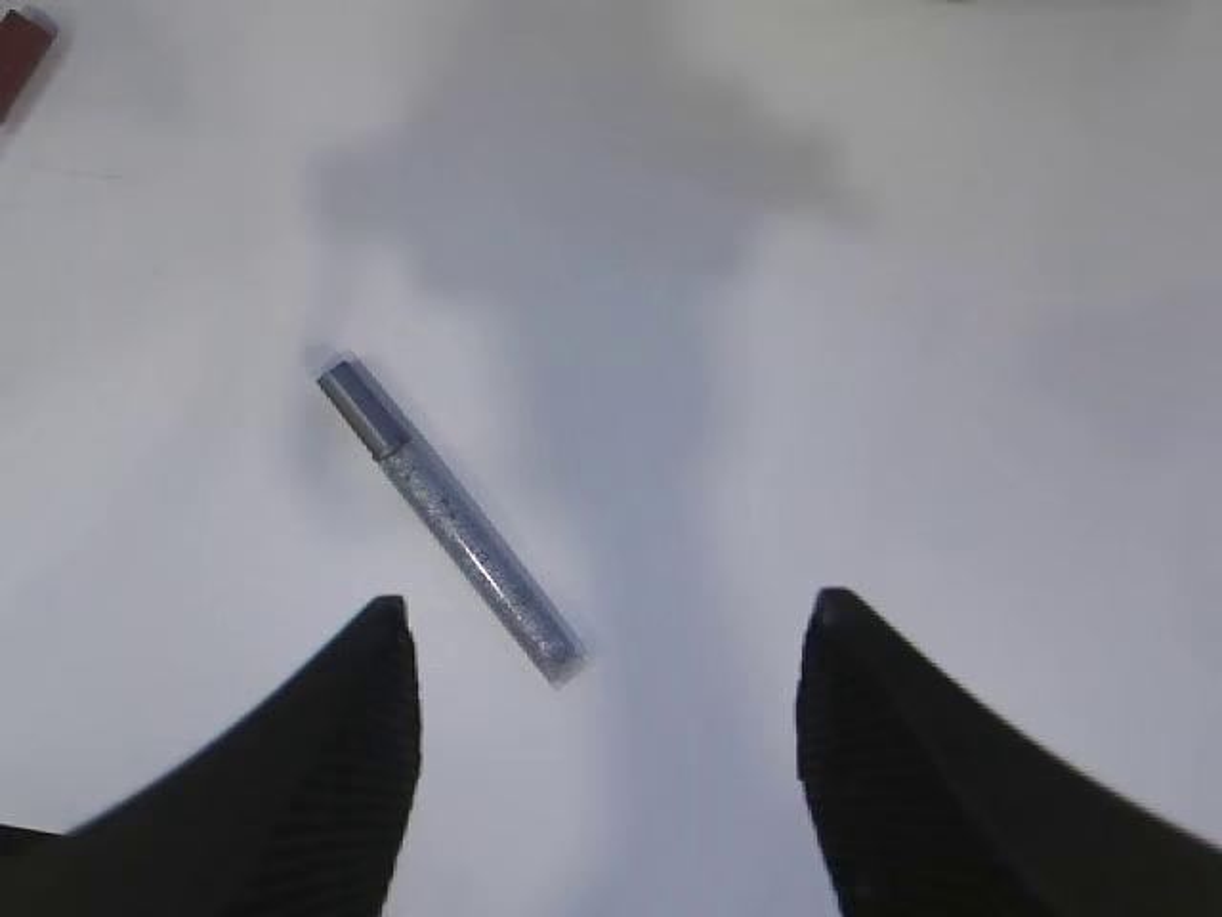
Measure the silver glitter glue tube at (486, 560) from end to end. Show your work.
Real size ≈ 13.3 cm
Opposite edges: (329, 358), (574, 673)
Apparent size = √((574 − 329)² + (673 − 358)²) = 399 px
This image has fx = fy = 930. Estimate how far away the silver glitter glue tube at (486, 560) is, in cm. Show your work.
Depth = focal length × real size / apparent size = 930 × 13.3 / 399 = 31.0 cm
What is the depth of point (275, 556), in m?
0.308
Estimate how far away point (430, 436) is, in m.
0.311
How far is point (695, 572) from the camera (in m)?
0.329
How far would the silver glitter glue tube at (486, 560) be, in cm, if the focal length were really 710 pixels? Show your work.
Depth = focal length × real size / apparent size = 710 × 13.3 / 399 = 23.7 cm
